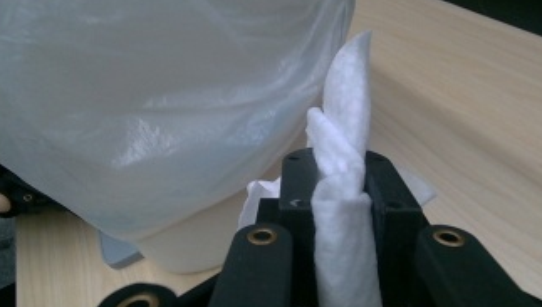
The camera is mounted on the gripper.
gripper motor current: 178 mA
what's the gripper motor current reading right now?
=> 178 mA
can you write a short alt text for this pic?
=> black gripper holding a white tissue by a lined bin
Roughly how much farther back than the bagged bin at (135, 76) is the point at (403, 61)? Use a full sentence.
=> Behind the bagged bin at (135, 76), at a greater camera distance, sits the point at (403, 61), by 27.8 cm.
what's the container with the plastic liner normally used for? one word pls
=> trash
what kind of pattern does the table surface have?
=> it has a light wood grain pattern.
